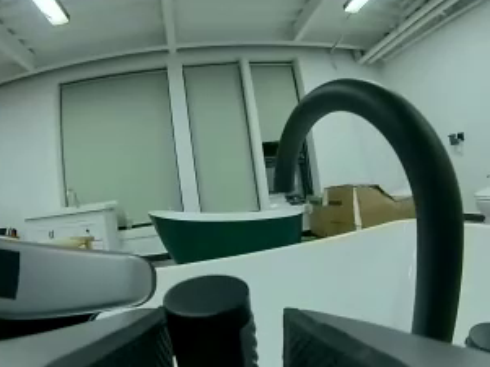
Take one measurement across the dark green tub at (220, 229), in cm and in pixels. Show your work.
Actual size: about 109.3 cm
Edges: (160, 237), (301, 229)
Size in pixels = sqrt((301 - 160)^2 + (237 - 229)^2) = 141 px
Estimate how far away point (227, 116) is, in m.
3.320
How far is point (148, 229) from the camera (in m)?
3.049
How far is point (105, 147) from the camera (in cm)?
308.9
